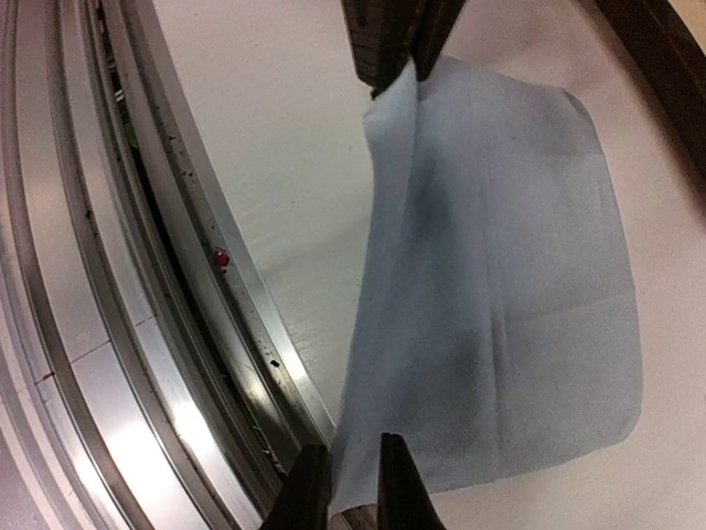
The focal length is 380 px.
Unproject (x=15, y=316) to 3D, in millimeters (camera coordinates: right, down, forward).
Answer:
(-118, 18, 100)

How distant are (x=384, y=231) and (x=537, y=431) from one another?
87 millimetres

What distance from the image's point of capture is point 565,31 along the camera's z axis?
0.14 metres

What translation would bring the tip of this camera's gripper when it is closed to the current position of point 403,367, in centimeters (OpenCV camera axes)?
(1.8, -2.1, 2.0)

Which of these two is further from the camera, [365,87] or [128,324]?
[365,87]

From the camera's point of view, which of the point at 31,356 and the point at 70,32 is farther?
the point at 70,32

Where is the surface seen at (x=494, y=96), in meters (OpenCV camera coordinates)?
(0.057, -0.064, 0.127)

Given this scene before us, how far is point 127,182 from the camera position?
0.12 m

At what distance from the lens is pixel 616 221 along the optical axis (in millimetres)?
122

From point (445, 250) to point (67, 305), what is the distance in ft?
0.41

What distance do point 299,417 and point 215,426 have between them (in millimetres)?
26

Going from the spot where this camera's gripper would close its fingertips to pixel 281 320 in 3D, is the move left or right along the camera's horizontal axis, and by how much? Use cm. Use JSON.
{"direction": "left", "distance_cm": 1.9}

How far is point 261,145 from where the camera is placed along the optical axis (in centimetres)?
12.3

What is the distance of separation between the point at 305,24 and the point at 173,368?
13.5 cm

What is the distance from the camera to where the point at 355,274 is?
4.63 inches

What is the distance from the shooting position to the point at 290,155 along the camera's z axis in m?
0.12

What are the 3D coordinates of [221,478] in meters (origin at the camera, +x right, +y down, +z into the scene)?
(-0.037, 0.064, 0.098)

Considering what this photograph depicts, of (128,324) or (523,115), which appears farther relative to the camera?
(523,115)

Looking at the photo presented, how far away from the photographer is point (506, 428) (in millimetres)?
111

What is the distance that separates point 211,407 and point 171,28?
0.15 meters

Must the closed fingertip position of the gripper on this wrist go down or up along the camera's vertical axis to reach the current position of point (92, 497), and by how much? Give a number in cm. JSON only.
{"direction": "down", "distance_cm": 2.6}

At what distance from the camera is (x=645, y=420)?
0.366ft

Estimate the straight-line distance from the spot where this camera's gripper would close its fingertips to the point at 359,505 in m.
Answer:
0.03

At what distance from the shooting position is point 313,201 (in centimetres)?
12.1

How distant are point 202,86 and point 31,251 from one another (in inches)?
3.49
